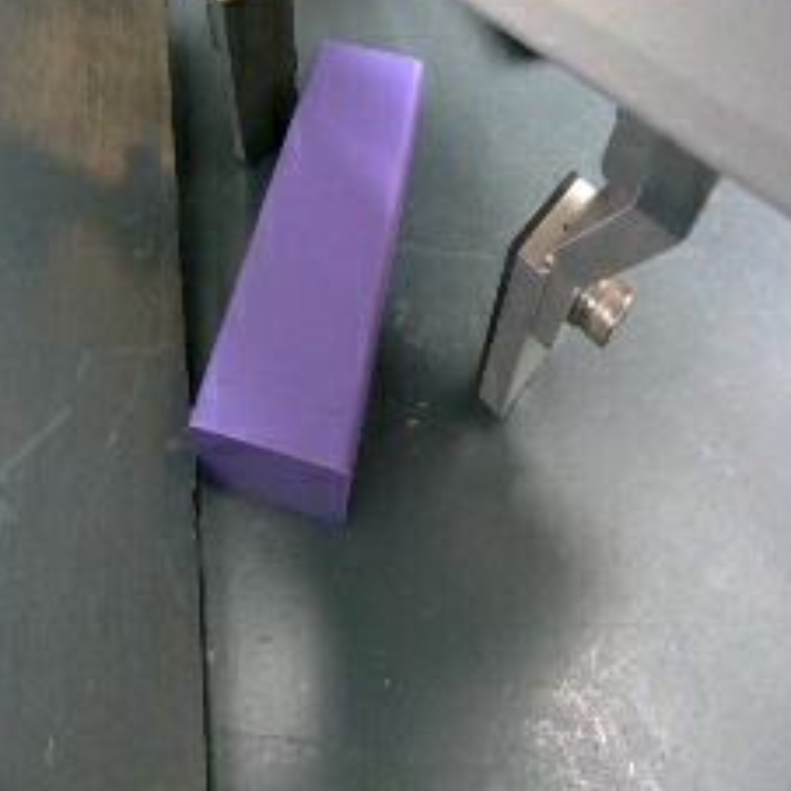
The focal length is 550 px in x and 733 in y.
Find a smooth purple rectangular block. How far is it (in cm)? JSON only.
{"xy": [278, 414], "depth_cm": 10.7}
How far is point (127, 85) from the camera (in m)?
0.15
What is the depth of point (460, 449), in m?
0.13
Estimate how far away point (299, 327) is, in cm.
11.7
